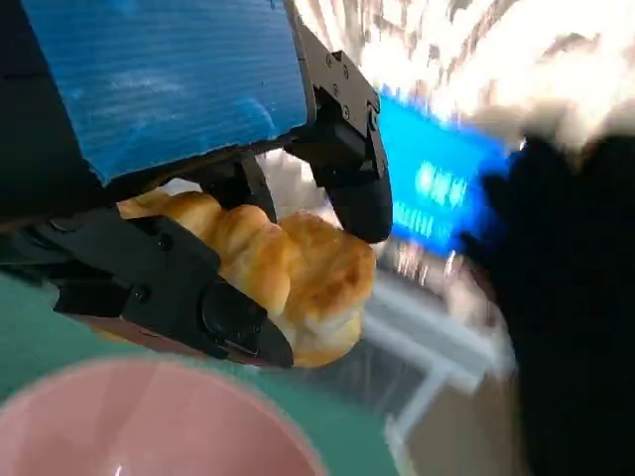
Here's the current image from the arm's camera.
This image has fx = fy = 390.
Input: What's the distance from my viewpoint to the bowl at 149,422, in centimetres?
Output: 26.5 centimetres.
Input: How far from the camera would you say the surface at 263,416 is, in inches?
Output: 11.3 inches.
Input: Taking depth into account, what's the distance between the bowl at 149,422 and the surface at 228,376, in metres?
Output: 0.195 metres.
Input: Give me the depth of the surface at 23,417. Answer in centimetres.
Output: 19.9 centimetres.
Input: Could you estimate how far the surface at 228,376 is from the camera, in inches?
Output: 18.0 inches.
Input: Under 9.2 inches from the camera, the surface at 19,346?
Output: No.
